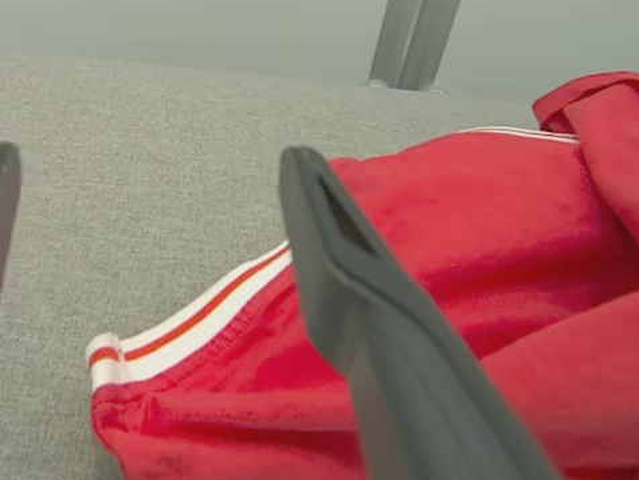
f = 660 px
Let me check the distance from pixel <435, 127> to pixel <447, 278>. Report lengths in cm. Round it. Approx. 19 cm.
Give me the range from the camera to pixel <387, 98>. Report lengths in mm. Approx. 463 mm.
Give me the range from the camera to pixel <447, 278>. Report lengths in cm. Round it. Approx. 27 cm.
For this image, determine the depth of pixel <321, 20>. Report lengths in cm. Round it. Approx. 75 cm.
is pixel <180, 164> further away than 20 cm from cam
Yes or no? Yes.
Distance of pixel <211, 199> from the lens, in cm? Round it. Approx. 32 cm.
